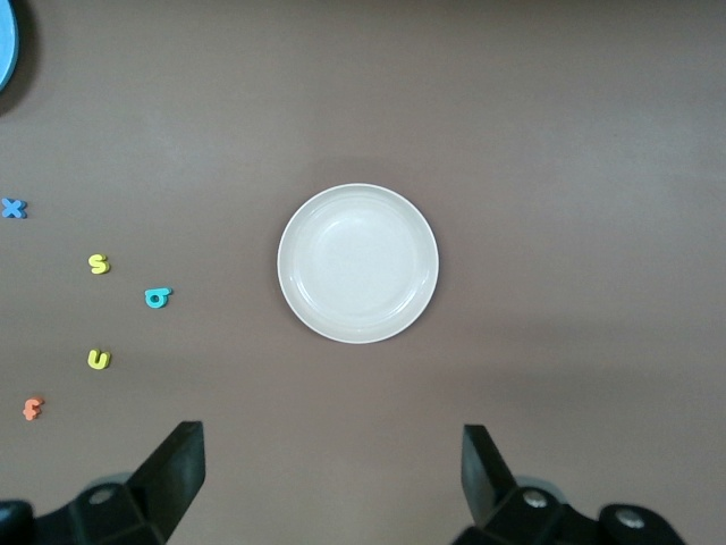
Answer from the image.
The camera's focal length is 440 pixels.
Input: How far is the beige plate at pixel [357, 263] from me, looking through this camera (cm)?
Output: 56.0 centimeters
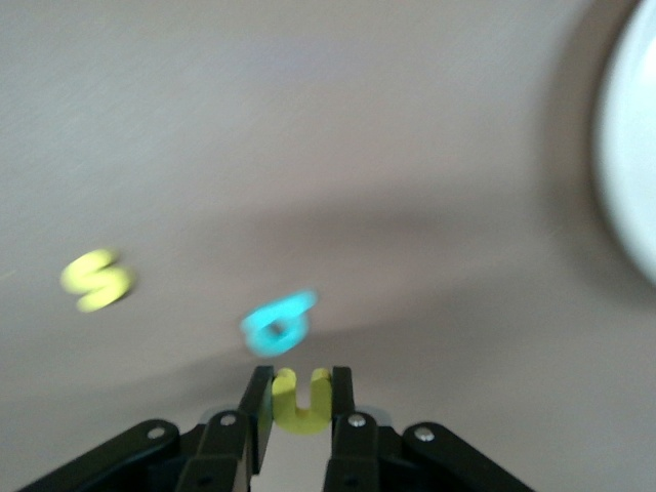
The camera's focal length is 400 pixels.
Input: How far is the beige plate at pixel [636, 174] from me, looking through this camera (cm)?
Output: 19.7 centimeters
